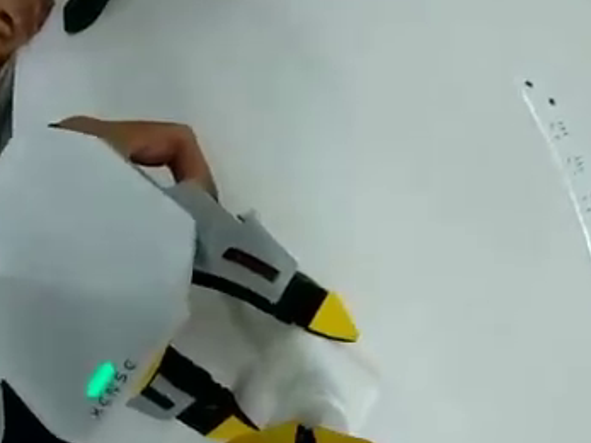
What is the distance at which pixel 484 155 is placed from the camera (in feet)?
0.98

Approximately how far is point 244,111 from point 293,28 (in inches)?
4.66

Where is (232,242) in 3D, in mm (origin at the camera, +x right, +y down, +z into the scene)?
(-29, 10, 166)

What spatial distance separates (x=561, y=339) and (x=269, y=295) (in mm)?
272

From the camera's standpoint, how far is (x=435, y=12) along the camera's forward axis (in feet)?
1.15

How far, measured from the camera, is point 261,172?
0.31 meters

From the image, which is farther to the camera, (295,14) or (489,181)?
(295,14)

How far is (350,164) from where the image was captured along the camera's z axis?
30.4 centimetres

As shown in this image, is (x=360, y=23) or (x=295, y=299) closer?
(x=295, y=299)

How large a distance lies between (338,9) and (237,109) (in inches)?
6.76

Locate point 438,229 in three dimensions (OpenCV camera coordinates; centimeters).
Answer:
(11.9, 0.4, 28.4)

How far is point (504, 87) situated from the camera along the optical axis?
31.9cm

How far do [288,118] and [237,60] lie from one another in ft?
0.30

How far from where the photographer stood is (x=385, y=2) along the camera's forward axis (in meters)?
0.36

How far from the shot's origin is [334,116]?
1.042 feet

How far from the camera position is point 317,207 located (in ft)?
0.97

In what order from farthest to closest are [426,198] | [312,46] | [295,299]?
[312,46], [426,198], [295,299]

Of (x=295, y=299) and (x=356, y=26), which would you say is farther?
(x=356, y=26)

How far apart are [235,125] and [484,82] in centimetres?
25.7

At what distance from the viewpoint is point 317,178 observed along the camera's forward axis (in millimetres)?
303

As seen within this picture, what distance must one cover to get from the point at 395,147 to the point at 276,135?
106 mm

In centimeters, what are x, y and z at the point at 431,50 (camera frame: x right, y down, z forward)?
(14.4, -18.5, 33.4)

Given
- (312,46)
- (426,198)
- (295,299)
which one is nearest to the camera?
(295,299)
